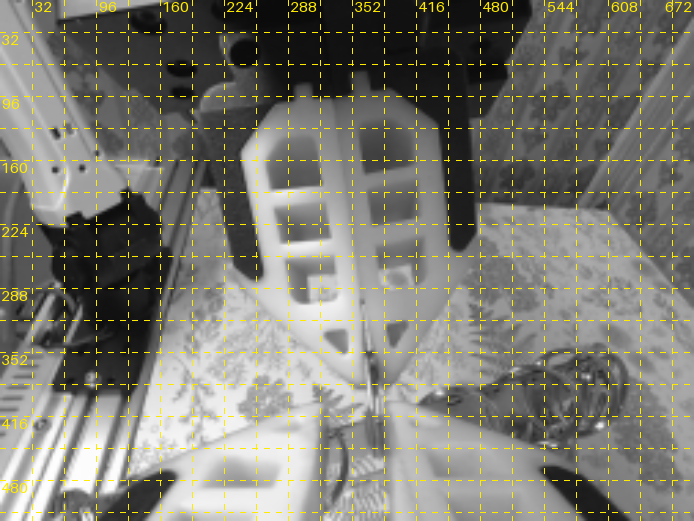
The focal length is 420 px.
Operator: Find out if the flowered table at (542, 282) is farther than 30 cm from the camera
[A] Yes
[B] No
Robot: [A]
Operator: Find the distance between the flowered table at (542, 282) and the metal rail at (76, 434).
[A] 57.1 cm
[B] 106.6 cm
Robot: [A]
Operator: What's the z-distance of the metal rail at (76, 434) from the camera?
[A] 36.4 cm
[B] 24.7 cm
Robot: [A]
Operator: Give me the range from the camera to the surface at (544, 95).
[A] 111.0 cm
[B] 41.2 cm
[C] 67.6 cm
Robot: [C]
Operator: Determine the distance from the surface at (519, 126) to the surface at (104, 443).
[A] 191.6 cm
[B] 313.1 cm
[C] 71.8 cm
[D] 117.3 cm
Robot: [C]
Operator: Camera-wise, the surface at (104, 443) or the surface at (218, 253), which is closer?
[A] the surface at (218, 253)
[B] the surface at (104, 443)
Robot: [B]
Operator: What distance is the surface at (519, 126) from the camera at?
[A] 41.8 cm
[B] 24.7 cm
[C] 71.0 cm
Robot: [C]
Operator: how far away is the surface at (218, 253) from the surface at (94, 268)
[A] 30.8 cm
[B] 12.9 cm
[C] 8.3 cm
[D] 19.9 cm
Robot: [D]
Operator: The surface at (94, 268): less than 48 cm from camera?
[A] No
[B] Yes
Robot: [B]
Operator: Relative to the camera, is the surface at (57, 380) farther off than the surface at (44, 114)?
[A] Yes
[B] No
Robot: [A]
